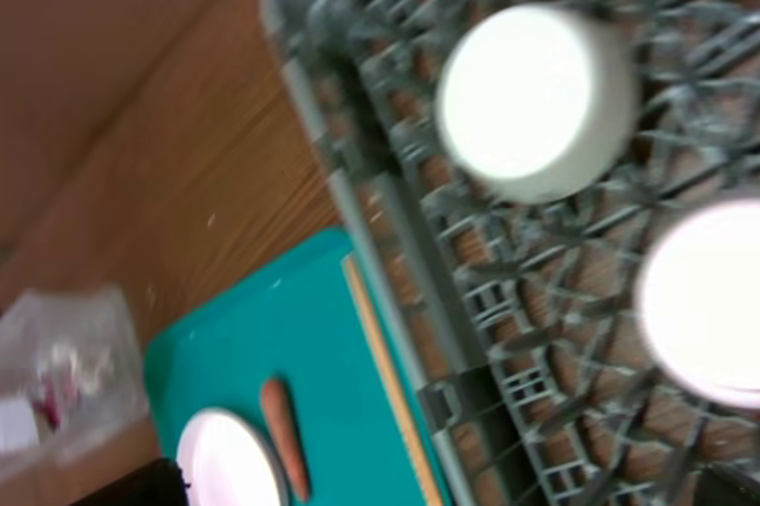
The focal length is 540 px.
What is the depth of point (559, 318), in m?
0.39
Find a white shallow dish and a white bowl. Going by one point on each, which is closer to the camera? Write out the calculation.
White shallow dish: at (232, 471), depth ≈ 61.9 cm
White bowl: at (539, 92), depth ≈ 29.6 cm
Compare the depths: 29.6 < 61.9
Closer to the camera: white bowl
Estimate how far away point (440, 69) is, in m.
0.43
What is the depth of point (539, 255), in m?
0.39
